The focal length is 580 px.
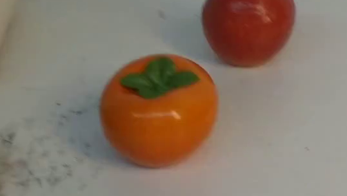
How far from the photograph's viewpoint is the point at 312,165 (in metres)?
0.399

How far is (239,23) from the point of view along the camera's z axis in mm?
477

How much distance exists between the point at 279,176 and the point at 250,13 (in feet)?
0.481

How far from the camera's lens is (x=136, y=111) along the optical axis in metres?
0.378

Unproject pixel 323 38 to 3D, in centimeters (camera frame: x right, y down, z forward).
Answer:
(14.2, -5.6, 55.4)

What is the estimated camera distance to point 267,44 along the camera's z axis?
48.9 centimetres

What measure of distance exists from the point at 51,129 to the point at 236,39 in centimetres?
16.7

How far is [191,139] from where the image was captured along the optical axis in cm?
38.4

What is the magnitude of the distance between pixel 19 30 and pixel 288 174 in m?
0.351

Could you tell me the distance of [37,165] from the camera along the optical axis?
42.1cm

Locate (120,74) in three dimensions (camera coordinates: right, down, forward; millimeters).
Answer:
(-38, -16, 412)

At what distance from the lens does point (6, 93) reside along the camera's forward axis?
51.2 centimetres

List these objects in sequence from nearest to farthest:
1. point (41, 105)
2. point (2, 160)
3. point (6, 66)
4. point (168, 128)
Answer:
point (168, 128)
point (2, 160)
point (41, 105)
point (6, 66)

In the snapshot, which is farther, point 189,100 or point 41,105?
point 41,105

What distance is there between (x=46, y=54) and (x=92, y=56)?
0.156 ft

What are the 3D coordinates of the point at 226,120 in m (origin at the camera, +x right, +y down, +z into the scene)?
(0.041, 0.017, 0.452)

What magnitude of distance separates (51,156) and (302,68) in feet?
0.748

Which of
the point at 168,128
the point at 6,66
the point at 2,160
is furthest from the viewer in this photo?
the point at 6,66

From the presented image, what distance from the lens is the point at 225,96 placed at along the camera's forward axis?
480 millimetres

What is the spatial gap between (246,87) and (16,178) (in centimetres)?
19.9

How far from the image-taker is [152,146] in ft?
1.244

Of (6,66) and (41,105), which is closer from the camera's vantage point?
(41,105)

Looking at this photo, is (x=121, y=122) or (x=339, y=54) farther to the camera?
(x=339, y=54)
